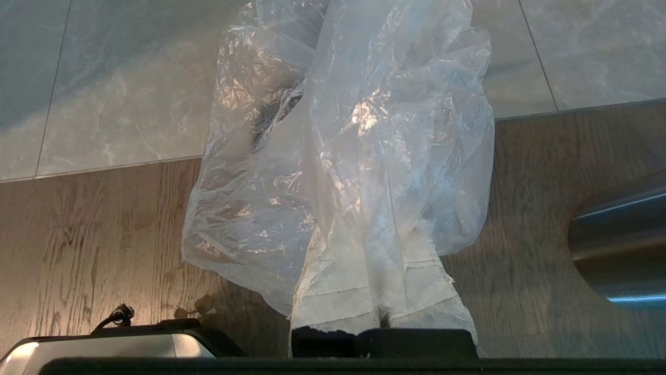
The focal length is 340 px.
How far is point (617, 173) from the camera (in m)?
0.703
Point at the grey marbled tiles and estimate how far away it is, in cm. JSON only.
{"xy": [115, 88], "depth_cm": 86.1}
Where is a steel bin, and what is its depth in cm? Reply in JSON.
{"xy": [619, 245], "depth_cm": 57.4}
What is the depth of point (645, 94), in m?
0.748
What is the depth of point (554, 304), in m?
0.642
